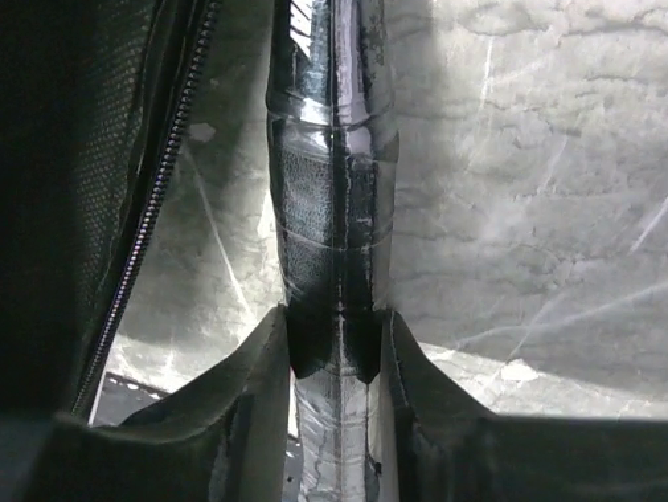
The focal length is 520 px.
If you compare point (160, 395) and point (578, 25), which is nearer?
point (578, 25)

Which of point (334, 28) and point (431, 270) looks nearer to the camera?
point (334, 28)

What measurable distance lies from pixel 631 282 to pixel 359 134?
0.069 m

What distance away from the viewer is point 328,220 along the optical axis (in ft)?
0.354

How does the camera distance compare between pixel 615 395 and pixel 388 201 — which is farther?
pixel 615 395

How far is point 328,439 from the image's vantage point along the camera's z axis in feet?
0.473

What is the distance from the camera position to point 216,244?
0.528 feet

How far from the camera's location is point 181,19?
10.1 centimetres

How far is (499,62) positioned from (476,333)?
72 mm

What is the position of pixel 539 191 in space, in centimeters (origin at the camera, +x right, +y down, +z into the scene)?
(4.3, -1.3, 10.7)

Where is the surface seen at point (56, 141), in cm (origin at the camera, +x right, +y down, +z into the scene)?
(-5.8, -2.3, 11.1)

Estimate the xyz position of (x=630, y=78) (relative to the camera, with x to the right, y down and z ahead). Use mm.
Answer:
(52, -30, 88)

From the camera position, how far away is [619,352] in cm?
12.4

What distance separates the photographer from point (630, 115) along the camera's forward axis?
0.091 metres

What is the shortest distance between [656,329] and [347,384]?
7.5cm

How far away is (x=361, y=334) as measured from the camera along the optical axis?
0.127 metres

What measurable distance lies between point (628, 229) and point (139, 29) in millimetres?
105

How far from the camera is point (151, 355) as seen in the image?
22.3 cm

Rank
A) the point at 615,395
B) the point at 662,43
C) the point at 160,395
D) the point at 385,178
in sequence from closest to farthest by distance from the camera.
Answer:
the point at 662,43 < the point at 385,178 < the point at 615,395 < the point at 160,395

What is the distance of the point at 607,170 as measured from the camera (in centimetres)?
9.9

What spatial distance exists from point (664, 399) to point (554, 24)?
0.097m

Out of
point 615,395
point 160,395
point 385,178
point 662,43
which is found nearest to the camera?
point 662,43

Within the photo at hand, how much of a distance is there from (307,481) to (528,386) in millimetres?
73
